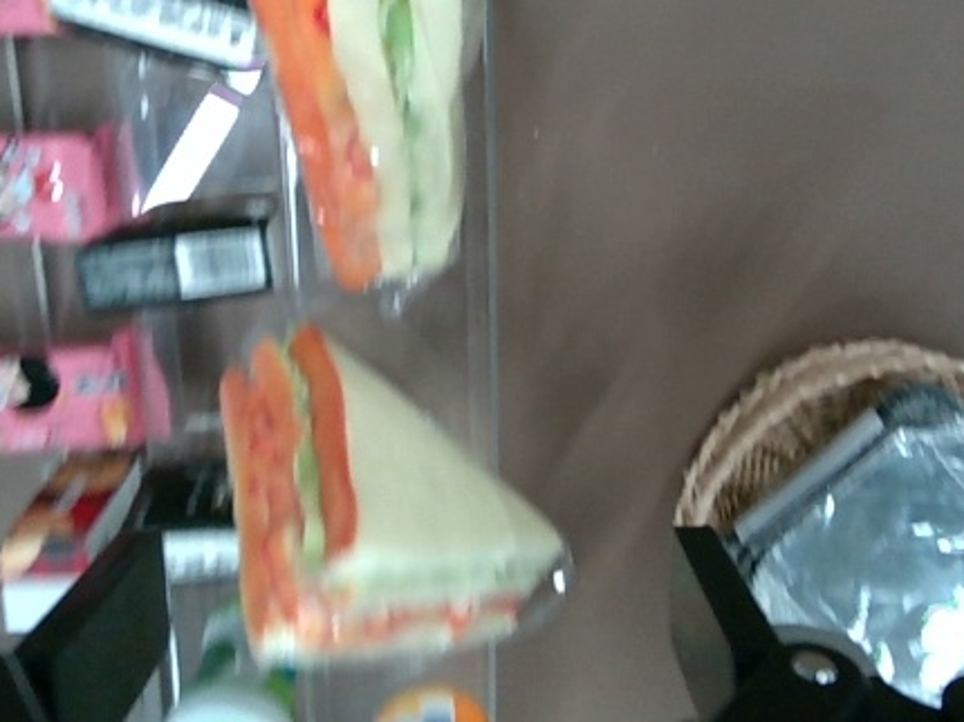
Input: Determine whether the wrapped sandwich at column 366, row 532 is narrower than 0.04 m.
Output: No
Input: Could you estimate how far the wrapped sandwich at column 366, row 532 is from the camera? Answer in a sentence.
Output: The range from the camera to the wrapped sandwich at column 366, row 532 is 0.238 m.
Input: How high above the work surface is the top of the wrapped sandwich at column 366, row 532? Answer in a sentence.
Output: Measured up from the work surface, the highest point of the wrapped sandwich at column 366, row 532 is at 0.251 m.
